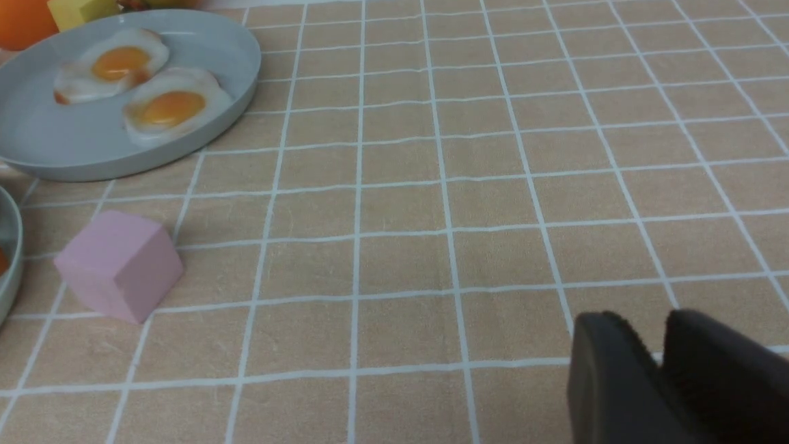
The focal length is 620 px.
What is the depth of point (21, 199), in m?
0.355
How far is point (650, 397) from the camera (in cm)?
8.2
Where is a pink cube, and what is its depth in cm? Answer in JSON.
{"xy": [119, 264], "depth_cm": 26.7}
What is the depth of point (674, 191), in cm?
32.5
